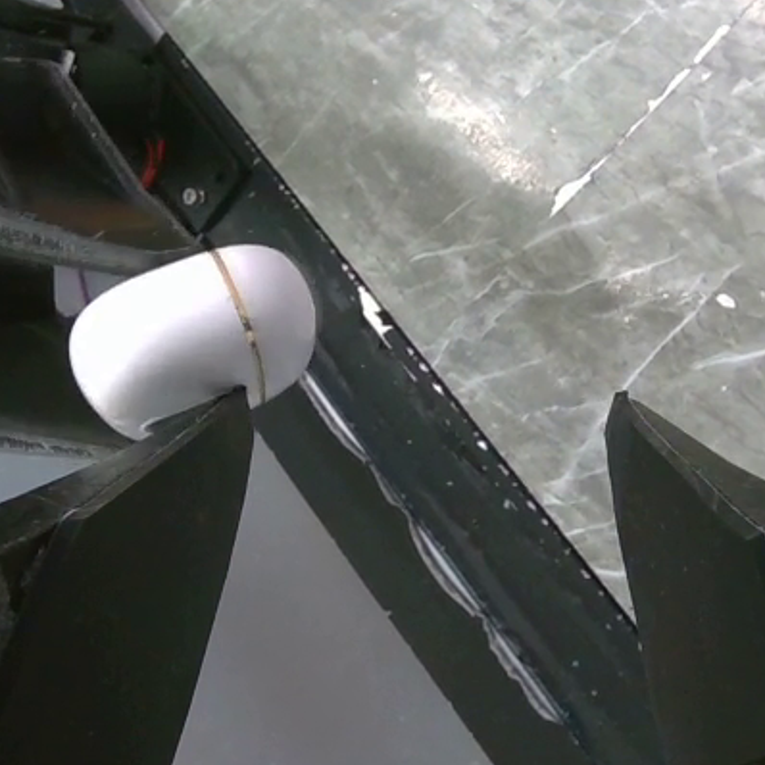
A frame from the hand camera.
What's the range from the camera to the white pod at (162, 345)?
13.0 cm
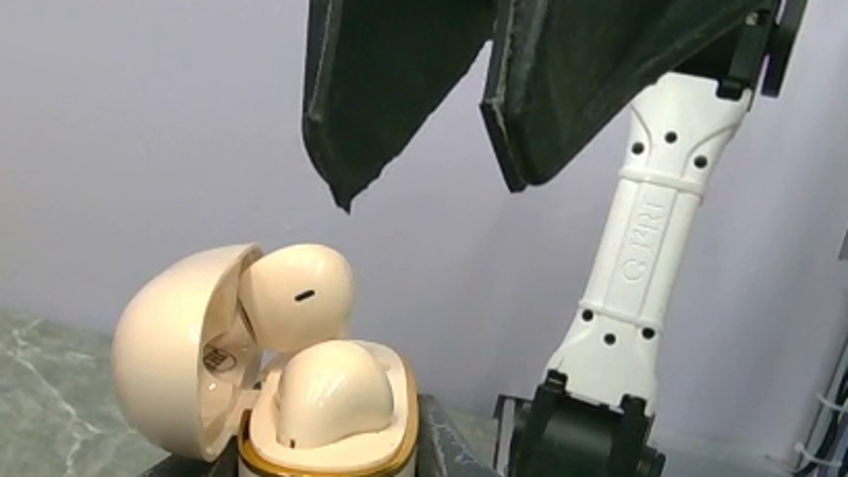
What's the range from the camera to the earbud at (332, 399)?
9.9 cm
